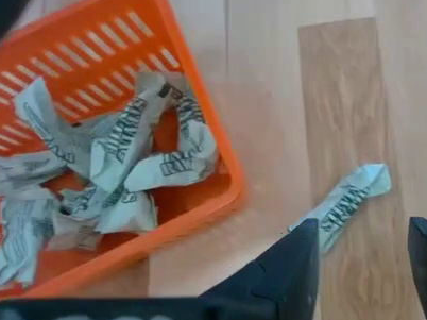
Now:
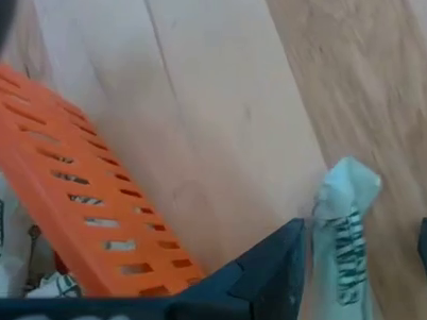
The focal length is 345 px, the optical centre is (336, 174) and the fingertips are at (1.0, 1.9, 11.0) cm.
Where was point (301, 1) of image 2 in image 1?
[318, 38]
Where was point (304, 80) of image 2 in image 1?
[307, 85]
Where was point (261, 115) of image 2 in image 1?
[277, 97]
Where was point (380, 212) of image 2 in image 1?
[330, 167]
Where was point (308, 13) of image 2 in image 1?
[320, 46]
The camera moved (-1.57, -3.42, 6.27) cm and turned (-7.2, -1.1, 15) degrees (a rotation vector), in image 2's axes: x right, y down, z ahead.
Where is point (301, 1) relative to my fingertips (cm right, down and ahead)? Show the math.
In image 1: (318, 38)
Lens distortion: small, but the point shifts too little to triangulate reliably
Depth ≈ 10.9 cm
Right of the camera = (x − centre x) × depth ÷ focal length = (301 − 336) × 10.9 ÷ 345 = -1.1 cm
Down from the camera = (y − centre y) × depth ÷ focal length = (1 − 174) × 10.9 ÷ 345 = -5.5 cm
From the fingertips = (right, down, depth) − fingertips = (-1.1, -5.5, 10.9) − (1.0, 1.9, 11.0) = (-2.1, -7.4, -0.1) cm
If I closed now, would that point be between the fingertips? no
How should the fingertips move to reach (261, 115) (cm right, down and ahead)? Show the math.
In image 1: (277, 97)
Lens distortion: small
With the camera's turn undone = (277, 97) rotated by (7.2, 1.1, -15) degrees = (258, 69)
Shift in y = 69 − 115 = -46 px
Pixels from centre = 69 − 174 = -105 px
Depth = (focal length × move down − pixels from centre × move ahead) ÷ shift = (345 × (-3.42) − (-105) × 6.27) ÷ (-46) = (-1179.9 − (-658.35)) ÷ (-46) = -521.55 ÷ (-46) = 11.3 cm
Right of the camera = (x − centre x) × depth ÷ focal length = (261 − 336) × 11.3 ÷ 345 = -2.5 cm
Down from the camera = (y − centre y) × depth ÷ focal length = (115 − 174) × 11.3 ÷ 345 = -1.9 cm
From the fingertips = (right, down, depth) − fingertips = (-2.5, -1.9, 11.3) − (1.0, 1.9, 11.0) = (-3.5, -3.8, 0.3) cm
If I closed now, would that point be between the fingertips? no
